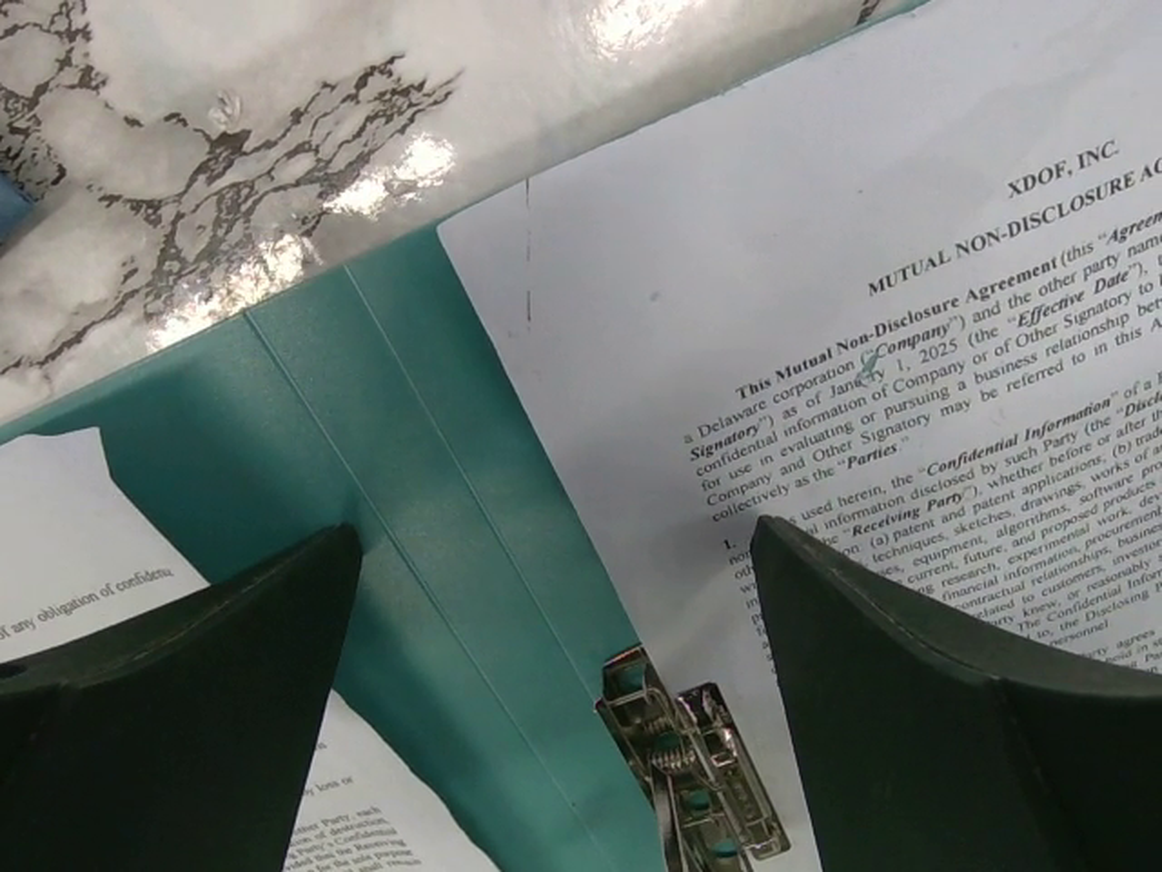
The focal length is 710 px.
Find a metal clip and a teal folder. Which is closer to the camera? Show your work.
Metal clip: pixel (679, 743), depth ~ 18.0 cm
Teal folder: pixel (353, 400), depth ~ 14.0 cm
Comparison: 14.0 < 18.0
Answer: teal folder
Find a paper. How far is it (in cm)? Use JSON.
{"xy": [86, 564], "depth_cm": 14.9}
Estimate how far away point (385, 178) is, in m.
0.125
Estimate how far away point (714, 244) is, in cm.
13.4
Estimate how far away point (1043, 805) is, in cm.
6.0
